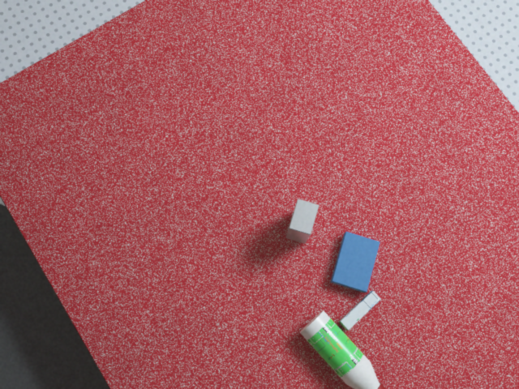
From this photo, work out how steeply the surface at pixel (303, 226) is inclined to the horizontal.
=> 0°
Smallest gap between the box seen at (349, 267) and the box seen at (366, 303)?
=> 0.2 inches
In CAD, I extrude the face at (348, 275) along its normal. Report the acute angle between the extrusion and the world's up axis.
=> 0°
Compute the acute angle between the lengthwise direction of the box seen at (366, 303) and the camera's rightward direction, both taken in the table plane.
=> 42°
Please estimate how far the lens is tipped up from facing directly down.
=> 13°
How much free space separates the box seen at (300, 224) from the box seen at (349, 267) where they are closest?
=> 2.2 inches
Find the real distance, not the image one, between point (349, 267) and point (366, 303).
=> 2.3 inches
